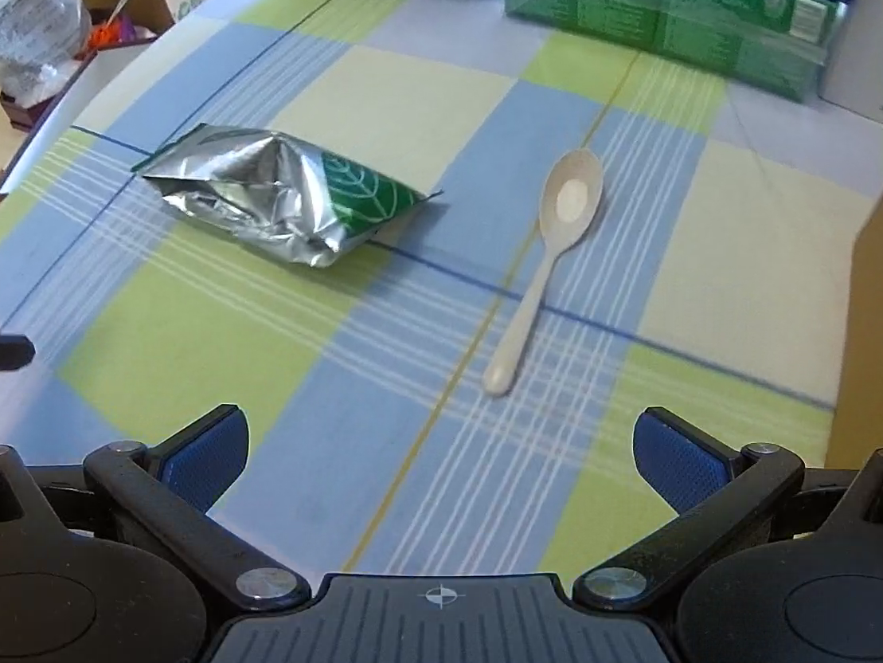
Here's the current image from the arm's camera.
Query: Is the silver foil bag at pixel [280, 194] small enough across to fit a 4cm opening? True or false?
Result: False
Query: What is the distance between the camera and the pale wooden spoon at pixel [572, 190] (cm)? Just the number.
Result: 35
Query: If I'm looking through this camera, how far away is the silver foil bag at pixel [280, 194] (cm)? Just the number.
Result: 33
